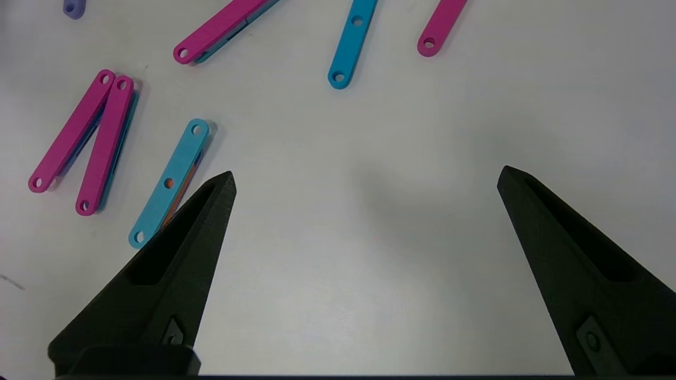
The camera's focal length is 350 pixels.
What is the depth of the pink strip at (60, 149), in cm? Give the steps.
Physical size ~ 12.9 cm
Endpoints: (33, 192), (112, 72)
Size in pixels = sqrt((112 - 33)**2 + (192 - 72)**2) = 144 px
Depth = focal length * physical size / size in pixels = 350 * 12.9 / 144 = 31.4 cm
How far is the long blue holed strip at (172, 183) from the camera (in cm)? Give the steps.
Physical size ~ 11.7 cm
Endpoints: (138, 248), (205, 122)
Size in pixels = sqrt((205 - 138)**2 + (248 - 122)**2) = 143 px
Depth = focal length * physical size / size in pixels = 350 * 11.7 / 143 = 28.6 cm
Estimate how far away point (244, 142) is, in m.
0.290
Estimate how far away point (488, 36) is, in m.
0.267
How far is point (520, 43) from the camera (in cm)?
26.2
